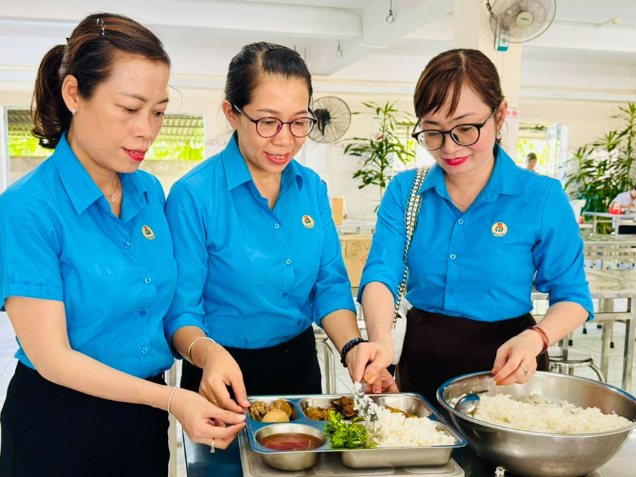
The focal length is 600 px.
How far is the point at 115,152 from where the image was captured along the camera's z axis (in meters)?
1.30

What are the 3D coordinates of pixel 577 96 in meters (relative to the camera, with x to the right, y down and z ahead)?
(4.70, -2.57, 10.84)

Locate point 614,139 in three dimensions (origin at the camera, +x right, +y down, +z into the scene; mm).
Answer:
(5733, -1923, 11545)

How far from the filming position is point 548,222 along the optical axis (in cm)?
156

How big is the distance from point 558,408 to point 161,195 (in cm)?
108

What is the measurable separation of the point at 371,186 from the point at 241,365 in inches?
384

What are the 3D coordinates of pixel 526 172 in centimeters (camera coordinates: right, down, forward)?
(57, -18, 164)

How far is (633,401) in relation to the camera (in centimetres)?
123

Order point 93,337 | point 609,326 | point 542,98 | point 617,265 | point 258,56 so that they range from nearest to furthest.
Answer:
1. point 93,337
2. point 258,56
3. point 609,326
4. point 617,265
5. point 542,98

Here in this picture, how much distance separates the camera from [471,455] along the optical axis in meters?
1.23

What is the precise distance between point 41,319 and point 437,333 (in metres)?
1.00

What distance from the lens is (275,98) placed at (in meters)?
1.51

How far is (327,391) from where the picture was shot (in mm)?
3528

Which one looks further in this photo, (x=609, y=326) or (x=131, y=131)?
(x=609, y=326)

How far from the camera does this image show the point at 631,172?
10026 millimetres

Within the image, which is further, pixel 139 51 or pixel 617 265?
pixel 617 265

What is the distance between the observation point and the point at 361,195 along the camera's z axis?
441 inches

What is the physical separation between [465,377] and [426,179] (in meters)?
0.60

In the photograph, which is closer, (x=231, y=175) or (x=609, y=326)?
(x=231, y=175)

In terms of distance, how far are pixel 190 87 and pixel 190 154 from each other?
1.95m

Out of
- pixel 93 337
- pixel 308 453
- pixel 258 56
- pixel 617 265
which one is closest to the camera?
pixel 308 453

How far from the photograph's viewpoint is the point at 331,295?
1.71 meters

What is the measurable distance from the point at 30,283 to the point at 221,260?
0.49m
